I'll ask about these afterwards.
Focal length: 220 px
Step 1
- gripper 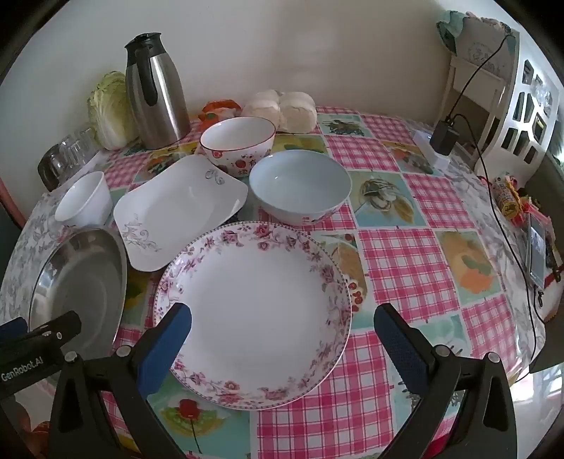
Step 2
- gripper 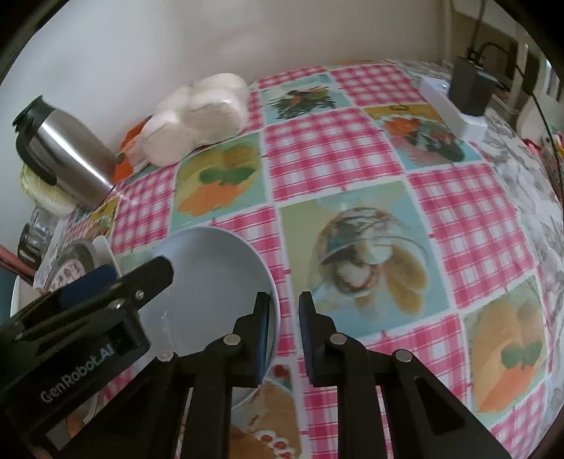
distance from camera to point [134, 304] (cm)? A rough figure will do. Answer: 8 cm
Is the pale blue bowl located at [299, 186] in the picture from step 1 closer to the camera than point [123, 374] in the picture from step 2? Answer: no
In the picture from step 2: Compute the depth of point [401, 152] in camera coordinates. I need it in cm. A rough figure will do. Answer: 17 cm
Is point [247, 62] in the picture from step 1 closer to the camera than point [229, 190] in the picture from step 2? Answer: no
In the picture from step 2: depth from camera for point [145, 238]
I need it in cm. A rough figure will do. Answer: 22 cm
